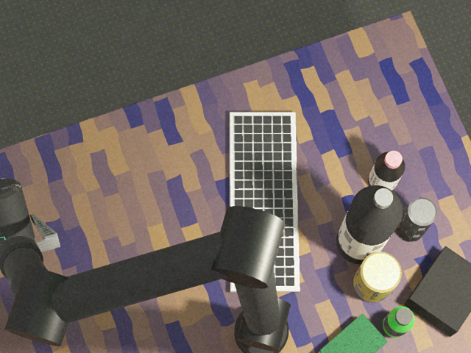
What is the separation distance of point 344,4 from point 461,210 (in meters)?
1.16

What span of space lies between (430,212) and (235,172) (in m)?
0.39

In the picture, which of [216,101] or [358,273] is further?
[216,101]

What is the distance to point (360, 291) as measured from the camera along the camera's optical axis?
187.6 cm

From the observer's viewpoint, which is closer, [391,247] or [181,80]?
[391,247]

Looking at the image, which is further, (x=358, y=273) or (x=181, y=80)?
(x=181, y=80)

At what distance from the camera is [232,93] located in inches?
80.04

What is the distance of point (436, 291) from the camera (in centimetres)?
185.6

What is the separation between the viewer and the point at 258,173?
1.97m

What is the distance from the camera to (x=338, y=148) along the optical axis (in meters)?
2.00

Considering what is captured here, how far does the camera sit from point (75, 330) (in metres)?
1.89

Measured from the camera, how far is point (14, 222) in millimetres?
1556

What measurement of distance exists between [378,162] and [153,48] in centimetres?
120.7

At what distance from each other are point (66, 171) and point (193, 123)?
266mm

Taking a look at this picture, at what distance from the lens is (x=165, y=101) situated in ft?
6.65

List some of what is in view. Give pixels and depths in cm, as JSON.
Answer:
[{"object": "keyboard", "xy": [268, 180], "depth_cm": 196.3}]

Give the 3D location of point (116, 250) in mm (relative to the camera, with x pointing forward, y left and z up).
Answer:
(1936, 226, -141)

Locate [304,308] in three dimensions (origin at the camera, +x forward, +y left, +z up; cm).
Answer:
(190.8, -12.9, -24.8)
